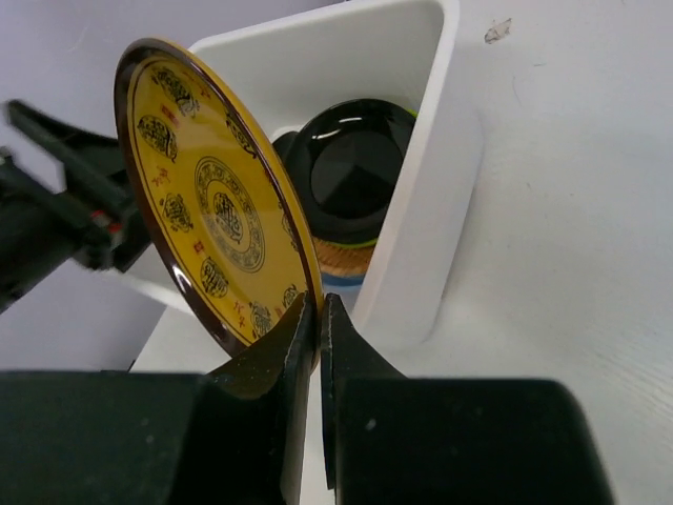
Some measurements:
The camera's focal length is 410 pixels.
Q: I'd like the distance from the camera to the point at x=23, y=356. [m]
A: The camera is 0.555 meters from the point at x=23, y=356.
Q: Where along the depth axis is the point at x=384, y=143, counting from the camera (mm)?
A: About 385 millimeters from the camera.
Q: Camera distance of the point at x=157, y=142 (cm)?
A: It's about 20.2 centimeters away.
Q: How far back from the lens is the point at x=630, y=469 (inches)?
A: The depth is 10.9 inches.
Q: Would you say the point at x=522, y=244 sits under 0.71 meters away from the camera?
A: Yep.
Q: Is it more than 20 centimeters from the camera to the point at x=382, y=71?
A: Yep.
